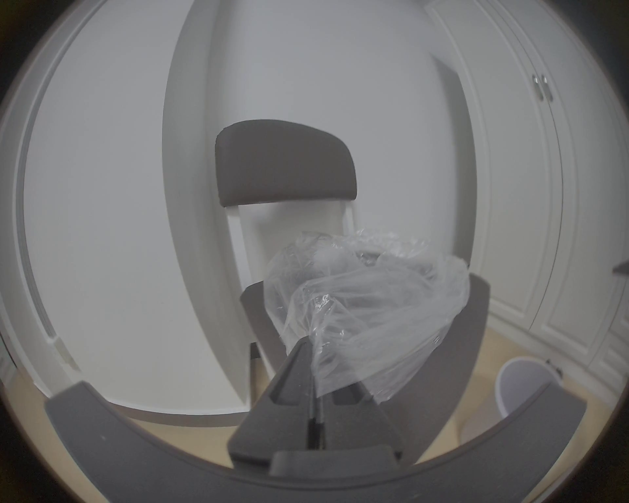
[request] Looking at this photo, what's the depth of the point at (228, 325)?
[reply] 17.0 inches
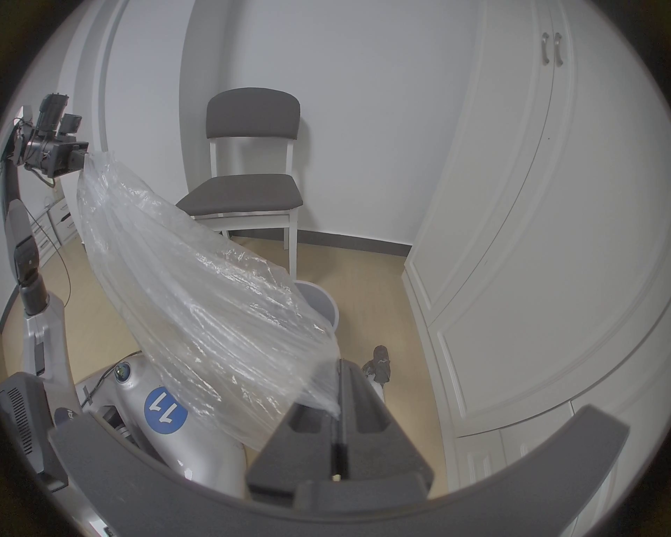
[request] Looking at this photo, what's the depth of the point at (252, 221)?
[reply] 19.8 inches
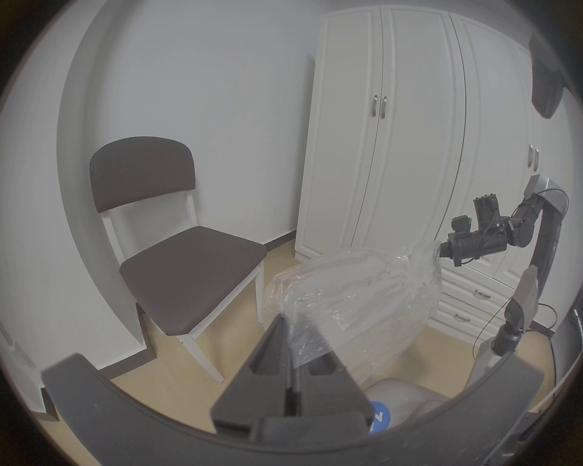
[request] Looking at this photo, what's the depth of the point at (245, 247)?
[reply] 20.4 inches
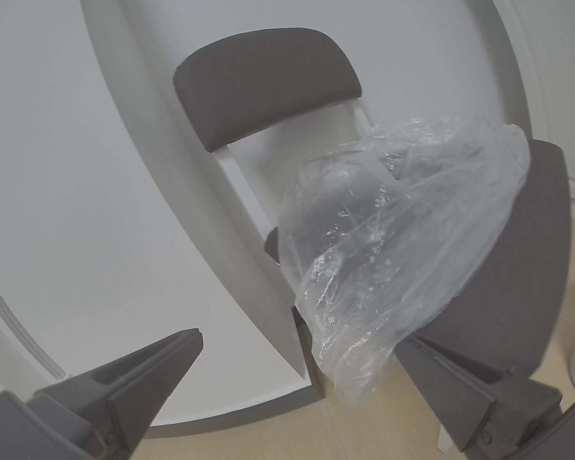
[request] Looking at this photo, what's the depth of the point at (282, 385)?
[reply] 16.8 inches
